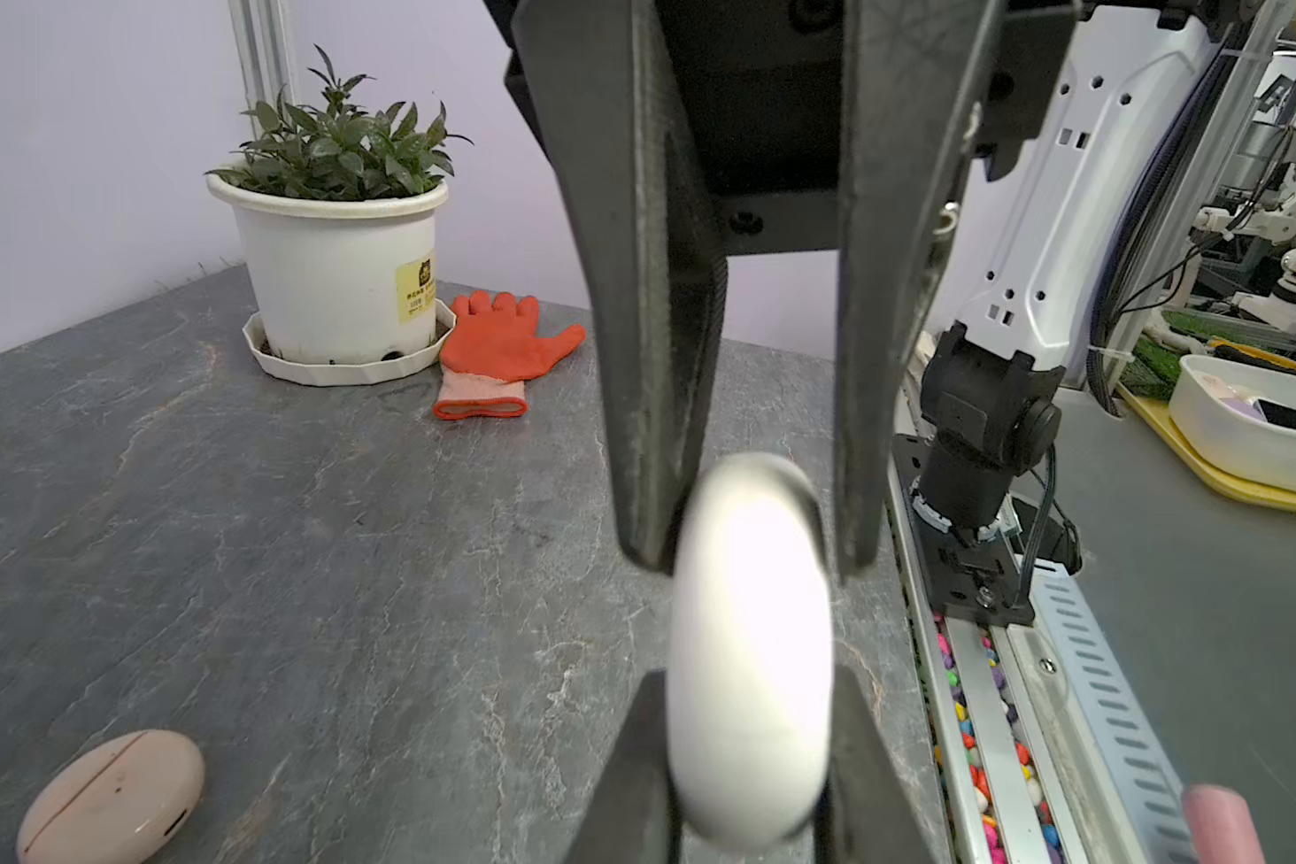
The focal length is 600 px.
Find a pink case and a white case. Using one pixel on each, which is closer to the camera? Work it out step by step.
Pink case: pixel (112, 810), depth ≈ 21.9 cm
White case: pixel (747, 652), depth ≈ 6.8 cm
Compare the depths: 6.8 < 21.9
Closer to the camera: white case
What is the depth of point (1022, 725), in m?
0.336
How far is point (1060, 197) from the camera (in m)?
0.355
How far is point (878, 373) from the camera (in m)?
0.072
